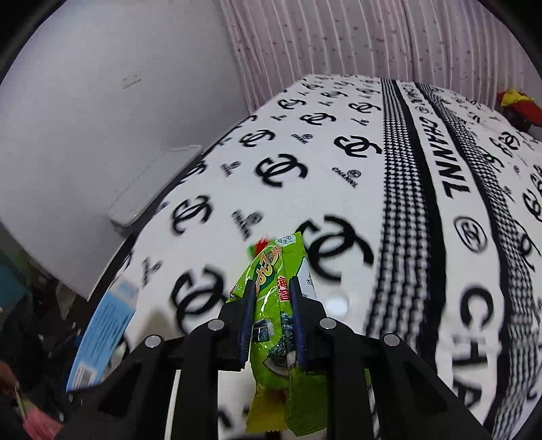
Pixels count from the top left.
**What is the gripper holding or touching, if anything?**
The gripper is holding a shiny, mostly green packet with some yellow and white on it.

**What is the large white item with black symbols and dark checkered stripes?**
It is a patterned cloth, like a bedsheet or blanket, spread over a flat surface.

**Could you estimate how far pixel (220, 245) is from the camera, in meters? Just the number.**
0.317

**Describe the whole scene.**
A black gripper with spiky-looking fingers holds a colourful packet above a white cloth printed with black symbols and dark checkered stripes. A plain pale wall is on the left, and a light curtain hangs at the back. A blurry light-blue and white object is at the lower left, and something red, yellow and green is at the far right edge.

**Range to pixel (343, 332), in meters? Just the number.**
0.071

